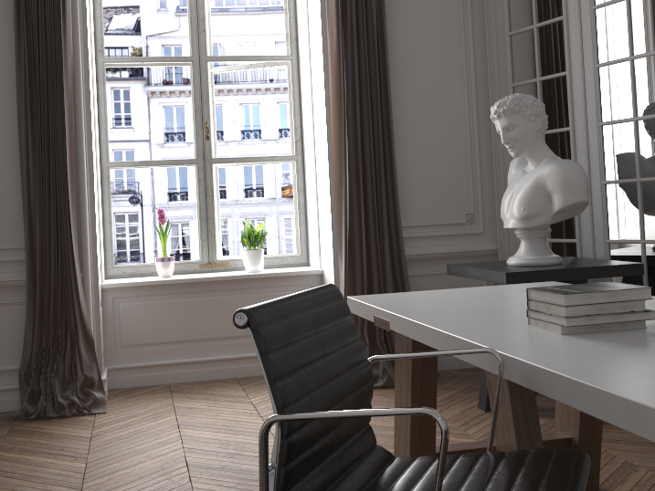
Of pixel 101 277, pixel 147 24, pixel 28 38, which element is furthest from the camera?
pixel 147 24

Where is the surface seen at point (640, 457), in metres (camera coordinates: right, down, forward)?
(1.30, 0.88, 3.48)

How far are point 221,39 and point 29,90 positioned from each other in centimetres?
409

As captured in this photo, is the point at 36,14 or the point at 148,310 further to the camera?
the point at 148,310

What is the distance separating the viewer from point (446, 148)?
542 cm

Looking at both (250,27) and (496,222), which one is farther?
(250,27)

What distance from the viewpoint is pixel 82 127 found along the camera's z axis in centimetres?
480

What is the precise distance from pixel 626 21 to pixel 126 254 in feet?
18.3

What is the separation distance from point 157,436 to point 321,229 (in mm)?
1958

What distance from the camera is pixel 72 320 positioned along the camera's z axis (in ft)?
15.5

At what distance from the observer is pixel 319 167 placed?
5.49m

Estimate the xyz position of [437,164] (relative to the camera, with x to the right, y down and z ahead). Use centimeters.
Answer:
(73, -54, 540)

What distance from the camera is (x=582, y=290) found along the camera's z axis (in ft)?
7.05

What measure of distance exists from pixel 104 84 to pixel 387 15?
6.58 feet

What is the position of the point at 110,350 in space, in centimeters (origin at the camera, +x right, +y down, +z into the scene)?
(-141, 69, 528)

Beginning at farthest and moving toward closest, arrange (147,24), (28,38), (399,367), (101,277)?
(147,24), (101,277), (28,38), (399,367)

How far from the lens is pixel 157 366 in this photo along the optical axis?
534cm

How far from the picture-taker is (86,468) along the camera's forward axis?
11.9 feet

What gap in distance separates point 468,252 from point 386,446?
6.48ft

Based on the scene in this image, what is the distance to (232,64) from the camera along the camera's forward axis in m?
8.56

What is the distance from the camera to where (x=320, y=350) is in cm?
171

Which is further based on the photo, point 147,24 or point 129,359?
point 147,24

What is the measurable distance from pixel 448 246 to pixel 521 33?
1457 mm
